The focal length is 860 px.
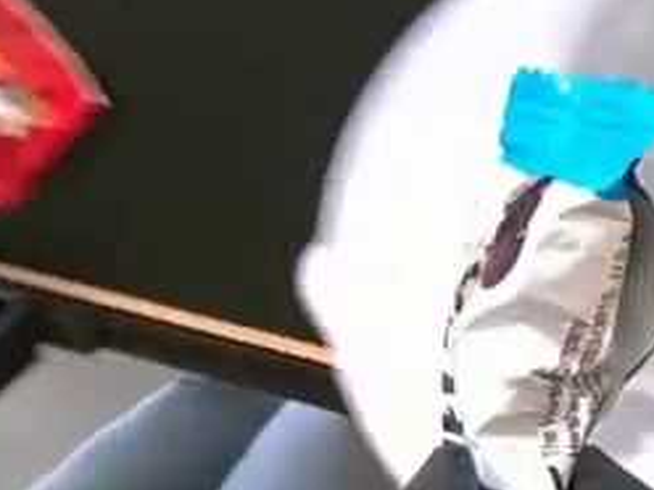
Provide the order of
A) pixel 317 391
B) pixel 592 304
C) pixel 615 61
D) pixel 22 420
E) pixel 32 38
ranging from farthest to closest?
pixel 22 420, pixel 317 391, pixel 32 38, pixel 615 61, pixel 592 304

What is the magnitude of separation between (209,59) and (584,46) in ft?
0.397

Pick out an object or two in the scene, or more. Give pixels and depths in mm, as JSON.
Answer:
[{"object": "blue-and-white candy", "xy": [552, 314], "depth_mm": 88}]

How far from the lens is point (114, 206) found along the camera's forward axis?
0.326 meters

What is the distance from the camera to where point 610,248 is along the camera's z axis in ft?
0.287

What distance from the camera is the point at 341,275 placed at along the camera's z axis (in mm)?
157

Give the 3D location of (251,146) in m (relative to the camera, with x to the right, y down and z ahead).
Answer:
(-0.023, -0.031, 0.289)

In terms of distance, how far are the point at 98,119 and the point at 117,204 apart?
0.031 m

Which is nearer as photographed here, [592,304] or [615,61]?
[592,304]

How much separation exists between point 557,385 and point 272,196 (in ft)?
0.705

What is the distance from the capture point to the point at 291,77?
272mm

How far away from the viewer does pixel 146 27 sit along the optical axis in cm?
28.4

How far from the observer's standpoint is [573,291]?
0.088 metres

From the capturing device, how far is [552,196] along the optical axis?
0.296 ft

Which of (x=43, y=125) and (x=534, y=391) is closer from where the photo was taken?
(x=534, y=391)

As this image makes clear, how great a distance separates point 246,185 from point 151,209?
42 millimetres

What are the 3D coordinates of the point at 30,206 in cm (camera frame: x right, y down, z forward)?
(-10.9, -1.3, 34.2)

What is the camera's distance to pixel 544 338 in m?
0.088
